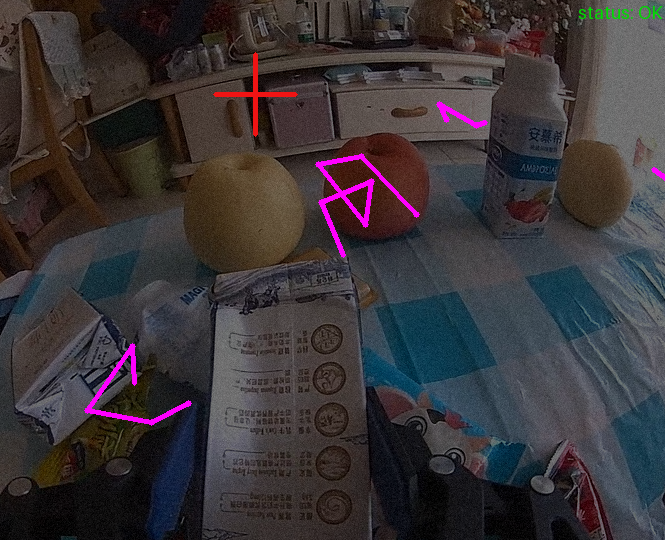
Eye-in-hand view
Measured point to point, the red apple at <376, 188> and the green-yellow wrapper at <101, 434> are 7.8 inches apart.
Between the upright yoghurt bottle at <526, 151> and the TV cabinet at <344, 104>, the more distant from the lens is the TV cabinet.
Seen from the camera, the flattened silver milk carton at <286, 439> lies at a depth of 3.8 inches.
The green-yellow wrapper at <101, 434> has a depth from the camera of 4.3 inches.
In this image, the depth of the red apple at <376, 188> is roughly 8.6 inches.
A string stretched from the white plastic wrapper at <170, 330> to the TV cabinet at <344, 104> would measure 46.3 inches.
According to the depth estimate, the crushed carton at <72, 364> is 4.2 inches from the camera.
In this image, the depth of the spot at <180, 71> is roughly 38.6 inches.
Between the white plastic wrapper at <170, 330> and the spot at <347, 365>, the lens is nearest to the spot at <347, 365>.
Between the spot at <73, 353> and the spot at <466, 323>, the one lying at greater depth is the spot at <466, 323>.
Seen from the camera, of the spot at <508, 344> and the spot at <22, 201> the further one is the spot at <22, 201>.
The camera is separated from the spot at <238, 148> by 47.9 inches.
